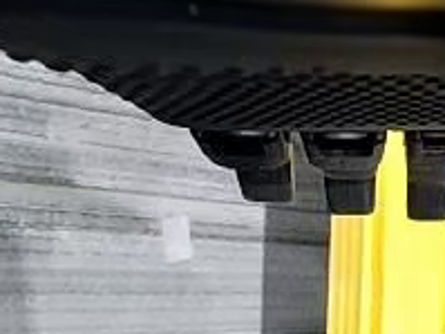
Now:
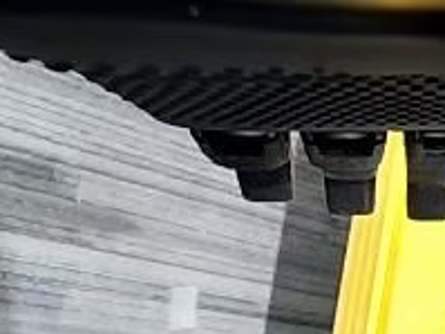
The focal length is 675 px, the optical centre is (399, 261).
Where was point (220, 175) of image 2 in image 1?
hidden
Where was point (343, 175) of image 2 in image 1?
on the gripper
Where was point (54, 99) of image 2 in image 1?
hidden
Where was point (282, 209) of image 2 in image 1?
hidden
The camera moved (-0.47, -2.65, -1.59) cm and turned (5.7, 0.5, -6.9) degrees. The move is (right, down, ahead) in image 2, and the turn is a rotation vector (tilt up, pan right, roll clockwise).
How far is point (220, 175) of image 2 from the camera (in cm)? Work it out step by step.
In image 1: hidden, so can't triangulate
Depth by eye ≈ 67.8 cm
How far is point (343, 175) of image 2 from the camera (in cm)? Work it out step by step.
In image 1: it moves with the camera, so can't triangulate
Depth by eye ≈ 17.6 cm
